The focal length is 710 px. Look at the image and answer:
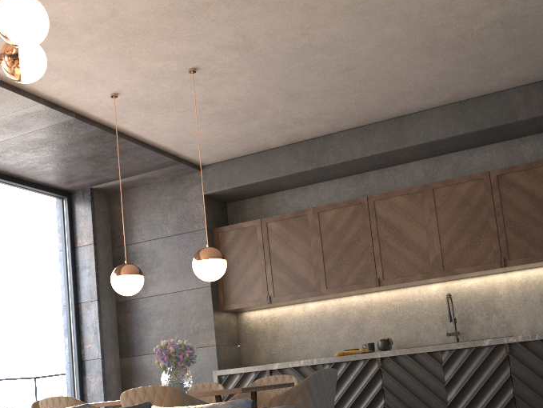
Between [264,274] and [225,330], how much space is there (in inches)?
29.3

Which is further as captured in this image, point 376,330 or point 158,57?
point 376,330

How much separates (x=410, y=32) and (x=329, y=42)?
0.56 m

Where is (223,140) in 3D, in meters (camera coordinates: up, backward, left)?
(0.59, -6.72, 0.45)

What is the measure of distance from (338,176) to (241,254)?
4.12 ft

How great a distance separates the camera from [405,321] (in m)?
6.65

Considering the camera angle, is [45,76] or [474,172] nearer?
[45,76]

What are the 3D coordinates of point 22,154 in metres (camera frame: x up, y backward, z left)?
(0.43, -6.42, 2.20)

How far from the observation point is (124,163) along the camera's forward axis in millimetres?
6937

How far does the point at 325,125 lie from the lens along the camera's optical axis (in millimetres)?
6584

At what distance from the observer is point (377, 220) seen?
660 centimetres

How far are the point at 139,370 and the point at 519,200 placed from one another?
13.6 feet

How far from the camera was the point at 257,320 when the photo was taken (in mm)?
7339

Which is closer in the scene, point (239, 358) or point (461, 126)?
point (461, 126)

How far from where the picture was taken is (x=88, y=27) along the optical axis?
14.9ft

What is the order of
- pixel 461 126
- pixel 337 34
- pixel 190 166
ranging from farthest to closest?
pixel 190 166
pixel 461 126
pixel 337 34

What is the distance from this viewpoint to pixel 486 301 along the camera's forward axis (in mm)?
6347

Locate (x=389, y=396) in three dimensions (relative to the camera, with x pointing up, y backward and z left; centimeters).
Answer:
(-167, -601, -103)

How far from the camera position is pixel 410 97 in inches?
241

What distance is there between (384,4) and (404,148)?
2083 mm

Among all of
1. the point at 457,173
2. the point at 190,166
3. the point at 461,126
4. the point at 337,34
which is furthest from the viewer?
the point at 190,166

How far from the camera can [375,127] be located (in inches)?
261

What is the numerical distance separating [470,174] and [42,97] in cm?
380
